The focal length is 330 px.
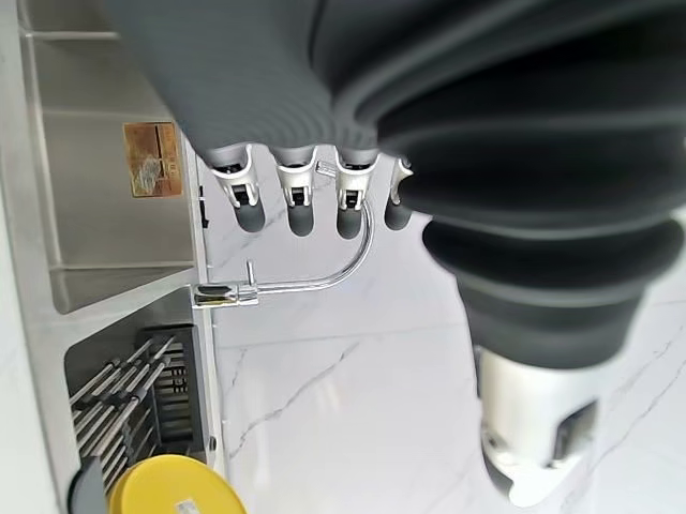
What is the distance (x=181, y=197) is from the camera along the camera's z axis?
52.1 centimetres

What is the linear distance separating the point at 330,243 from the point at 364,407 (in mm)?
381

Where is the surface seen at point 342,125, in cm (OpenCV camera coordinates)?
(-0.2, -3.4, 7.4)

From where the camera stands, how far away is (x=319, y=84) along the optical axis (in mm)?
62

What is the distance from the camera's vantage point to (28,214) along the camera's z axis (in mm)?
176

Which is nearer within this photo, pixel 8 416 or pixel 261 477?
pixel 8 416

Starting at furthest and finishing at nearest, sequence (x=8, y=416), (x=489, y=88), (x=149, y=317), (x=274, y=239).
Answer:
(x=274, y=239) → (x=149, y=317) → (x=8, y=416) → (x=489, y=88)

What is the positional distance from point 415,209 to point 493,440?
0.220ft

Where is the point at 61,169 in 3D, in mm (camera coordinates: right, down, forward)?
(-418, -156, 482)

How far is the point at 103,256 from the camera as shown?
507 millimetres

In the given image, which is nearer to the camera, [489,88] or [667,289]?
[489,88]

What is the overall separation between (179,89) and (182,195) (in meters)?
0.509

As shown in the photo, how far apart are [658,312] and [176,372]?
1.011 metres

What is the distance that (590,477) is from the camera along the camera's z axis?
32.65 inches

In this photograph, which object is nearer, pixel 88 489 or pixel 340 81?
pixel 340 81

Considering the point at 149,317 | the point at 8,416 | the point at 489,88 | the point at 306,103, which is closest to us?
the point at 489,88

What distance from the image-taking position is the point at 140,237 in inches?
20.23

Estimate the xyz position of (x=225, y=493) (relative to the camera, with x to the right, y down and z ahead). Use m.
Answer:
(-0.156, 0.270, 0.420)

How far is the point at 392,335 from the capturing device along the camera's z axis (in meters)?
0.745

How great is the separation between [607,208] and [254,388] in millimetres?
740

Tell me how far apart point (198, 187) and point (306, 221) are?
0.444 meters

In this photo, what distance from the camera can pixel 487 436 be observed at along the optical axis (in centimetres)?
9.4

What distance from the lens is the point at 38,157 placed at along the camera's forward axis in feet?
1.531
